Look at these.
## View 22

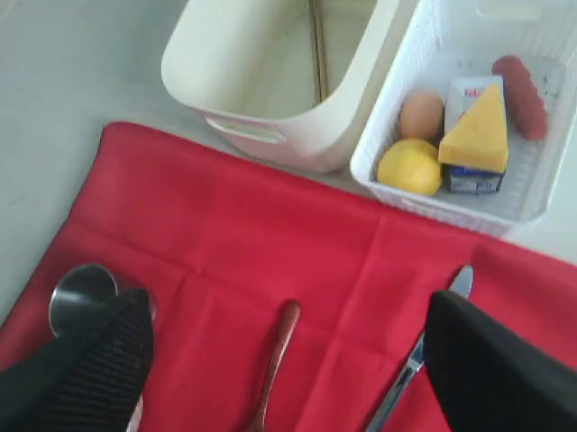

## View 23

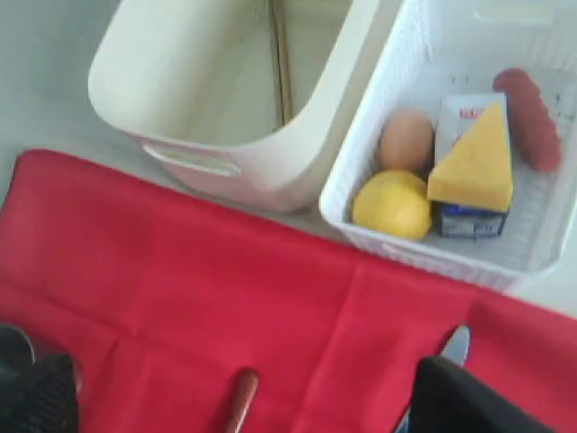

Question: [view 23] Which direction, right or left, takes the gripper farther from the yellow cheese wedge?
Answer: Left.

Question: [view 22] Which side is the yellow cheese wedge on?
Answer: Right.

